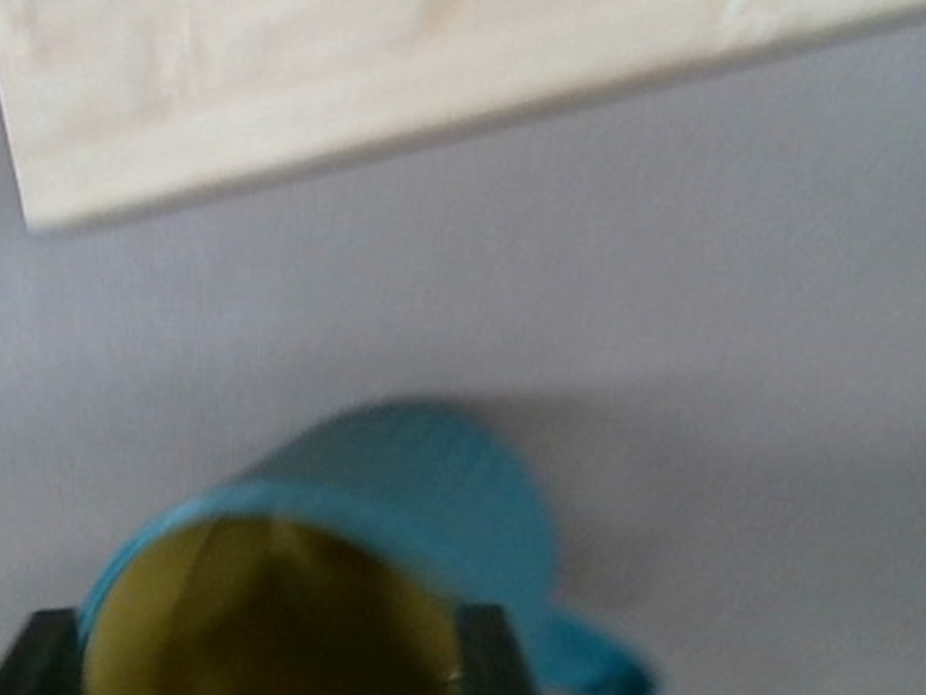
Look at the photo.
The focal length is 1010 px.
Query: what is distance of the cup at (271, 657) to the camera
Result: 0.235 m
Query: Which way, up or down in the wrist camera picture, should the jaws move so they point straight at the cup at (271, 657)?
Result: down
